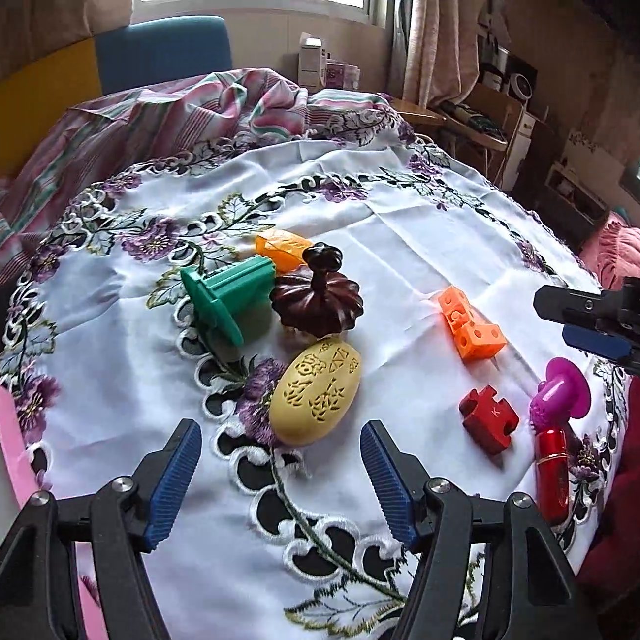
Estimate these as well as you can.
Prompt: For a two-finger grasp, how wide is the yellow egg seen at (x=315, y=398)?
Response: 4.2 centimetres.

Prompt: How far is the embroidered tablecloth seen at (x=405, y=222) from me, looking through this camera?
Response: 31.0 centimetres.

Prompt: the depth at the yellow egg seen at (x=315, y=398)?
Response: 16.2 centimetres.

